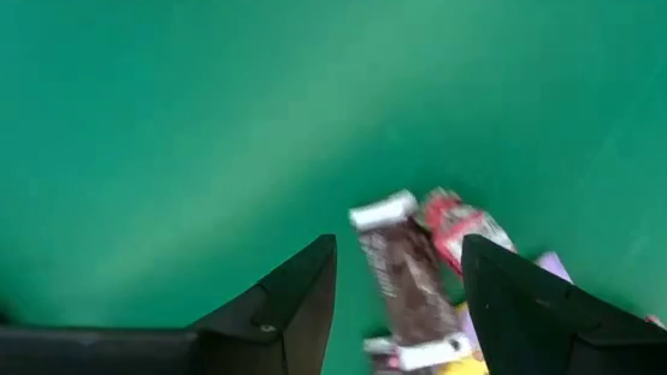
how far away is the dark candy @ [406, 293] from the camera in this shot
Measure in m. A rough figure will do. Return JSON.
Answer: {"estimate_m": 0.17}
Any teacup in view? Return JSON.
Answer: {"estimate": false}
